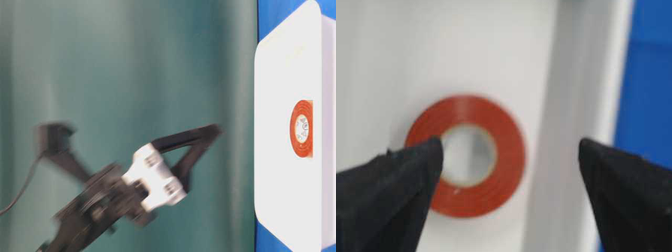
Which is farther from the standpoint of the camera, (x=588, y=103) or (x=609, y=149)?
(x=588, y=103)

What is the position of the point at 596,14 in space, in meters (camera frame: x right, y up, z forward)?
(0.055, 0.067, 0.287)

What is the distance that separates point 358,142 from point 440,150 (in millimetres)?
167

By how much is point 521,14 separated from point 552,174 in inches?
4.27

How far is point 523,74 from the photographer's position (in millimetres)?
313

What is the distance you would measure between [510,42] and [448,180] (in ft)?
0.323

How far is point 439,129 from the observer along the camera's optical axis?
291 mm

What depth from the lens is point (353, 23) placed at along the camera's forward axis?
0.321 metres

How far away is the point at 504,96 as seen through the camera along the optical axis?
1.020 feet

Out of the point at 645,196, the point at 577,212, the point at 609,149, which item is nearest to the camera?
the point at 645,196

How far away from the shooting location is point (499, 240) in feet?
0.992

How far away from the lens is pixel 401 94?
0.314 meters

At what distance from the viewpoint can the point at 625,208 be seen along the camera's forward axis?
11.7cm

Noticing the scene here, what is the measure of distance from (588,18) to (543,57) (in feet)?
0.124

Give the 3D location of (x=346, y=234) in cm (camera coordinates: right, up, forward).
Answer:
(-3.0, -2.1, 9.0)

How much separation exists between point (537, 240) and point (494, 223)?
0.029 meters

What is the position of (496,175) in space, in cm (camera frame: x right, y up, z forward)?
(-0.5, -3.0, 28.7)

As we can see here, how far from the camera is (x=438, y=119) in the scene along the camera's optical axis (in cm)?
29.2

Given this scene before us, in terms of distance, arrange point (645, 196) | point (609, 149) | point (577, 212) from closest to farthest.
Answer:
point (645, 196)
point (609, 149)
point (577, 212)

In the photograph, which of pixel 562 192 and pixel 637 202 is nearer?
pixel 637 202

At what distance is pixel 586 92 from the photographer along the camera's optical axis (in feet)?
0.931

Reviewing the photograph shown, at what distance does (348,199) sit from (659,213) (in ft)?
0.212

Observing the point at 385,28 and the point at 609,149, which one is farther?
the point at 385,28
